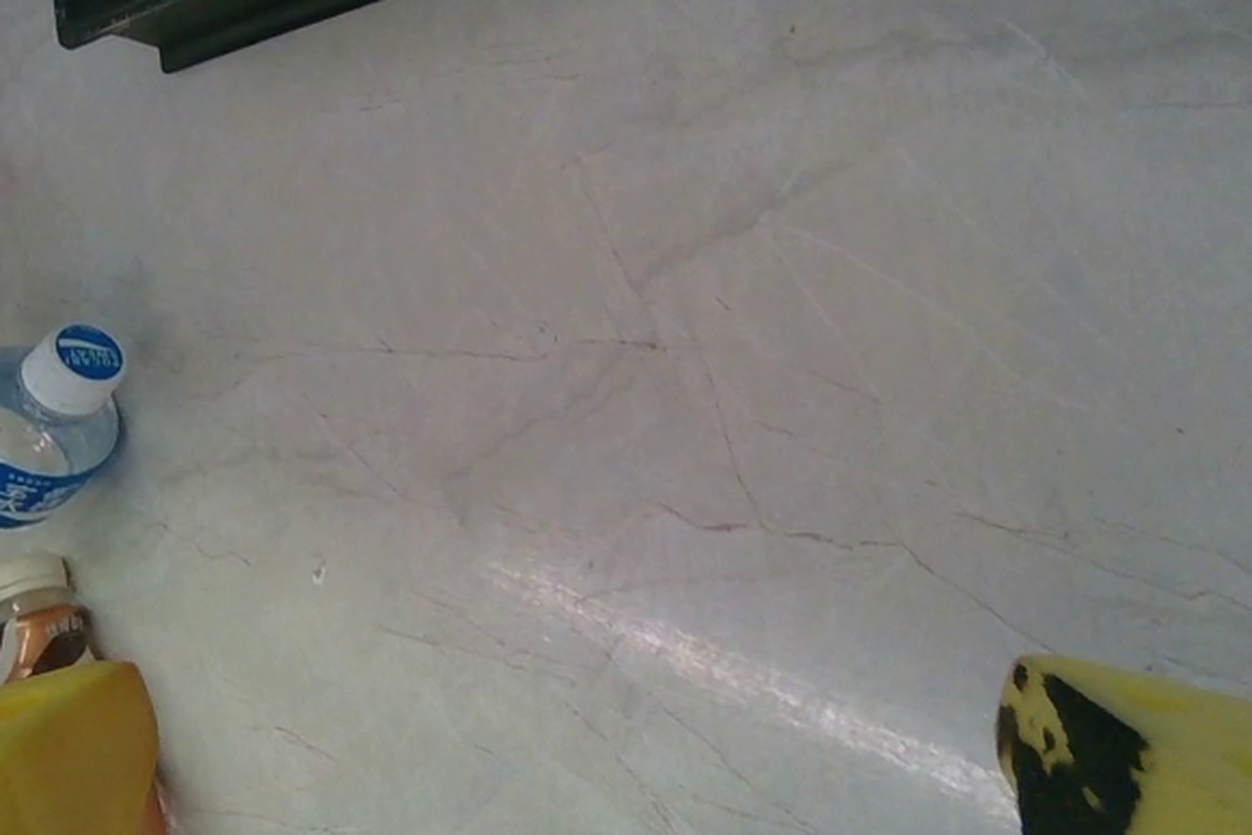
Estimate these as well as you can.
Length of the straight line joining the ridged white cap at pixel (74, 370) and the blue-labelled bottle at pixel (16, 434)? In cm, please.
Somewhere around 3.5 cm.

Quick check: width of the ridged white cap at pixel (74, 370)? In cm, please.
Probably around 3.4 cm.

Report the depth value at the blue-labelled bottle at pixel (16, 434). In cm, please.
31.3 cm.

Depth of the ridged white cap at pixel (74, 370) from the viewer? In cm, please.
Maybe 30.8 cm.

